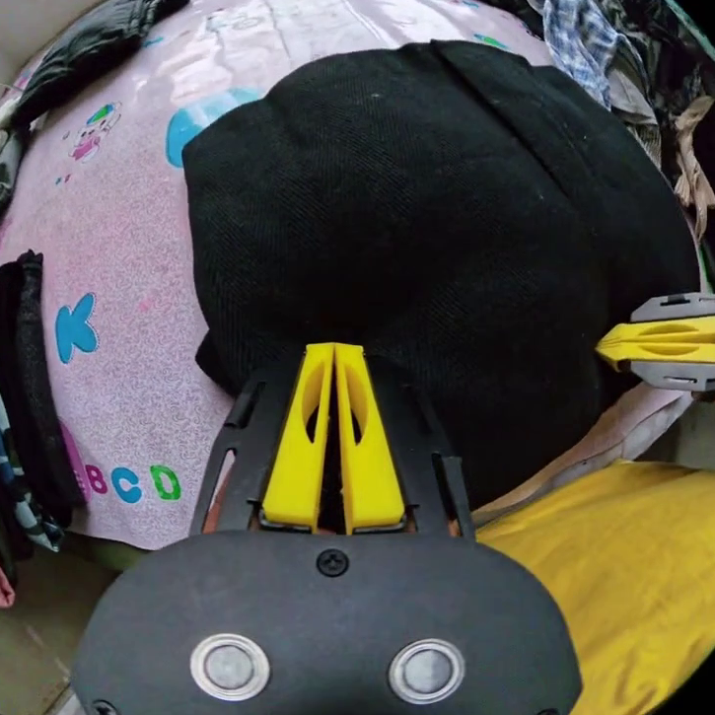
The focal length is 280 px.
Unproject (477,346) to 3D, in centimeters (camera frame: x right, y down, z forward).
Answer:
(7.9, -0.7, 17.2)

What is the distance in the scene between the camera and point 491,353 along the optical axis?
17.3cm

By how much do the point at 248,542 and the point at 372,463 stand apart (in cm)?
4.0

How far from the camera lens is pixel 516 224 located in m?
0.169

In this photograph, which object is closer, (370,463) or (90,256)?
(370,463)

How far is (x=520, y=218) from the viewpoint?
6.64 inches

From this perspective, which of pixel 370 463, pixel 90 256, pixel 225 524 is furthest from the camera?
pixel 90 256

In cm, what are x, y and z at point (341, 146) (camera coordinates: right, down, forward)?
(-0.8, -15.5, 16.8)

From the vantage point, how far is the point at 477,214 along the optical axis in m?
0.168

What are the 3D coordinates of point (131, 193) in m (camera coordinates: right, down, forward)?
(-0.294, -0.220, 0.247)

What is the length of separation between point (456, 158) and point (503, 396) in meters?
0.175

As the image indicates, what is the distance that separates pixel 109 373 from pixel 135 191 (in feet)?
0.794

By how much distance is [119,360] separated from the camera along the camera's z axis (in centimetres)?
24.9

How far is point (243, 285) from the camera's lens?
0.173 meters

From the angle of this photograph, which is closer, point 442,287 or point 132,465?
point 442,287

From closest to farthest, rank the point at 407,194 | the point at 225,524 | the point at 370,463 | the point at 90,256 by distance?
the point at 225,524 < the point at 370,463 < the point at 407,194 < the point at 90,256

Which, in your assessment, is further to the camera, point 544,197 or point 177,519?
point 177,519

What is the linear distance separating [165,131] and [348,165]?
333 millimetres

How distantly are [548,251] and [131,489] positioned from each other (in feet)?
1.605

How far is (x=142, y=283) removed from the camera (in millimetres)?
251

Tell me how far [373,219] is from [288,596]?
0.186 meters

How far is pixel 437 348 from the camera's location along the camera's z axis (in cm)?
17.2

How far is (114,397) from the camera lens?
0.813 ft
